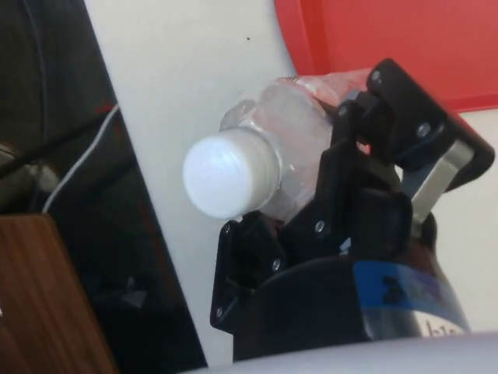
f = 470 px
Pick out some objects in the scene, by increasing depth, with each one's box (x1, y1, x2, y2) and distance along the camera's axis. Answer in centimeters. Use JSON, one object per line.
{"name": "red tray", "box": [275, 0, 498, 111], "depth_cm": 40.9}
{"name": "brown wooden board", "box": [0, 215, 117, 374], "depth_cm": 78.9}

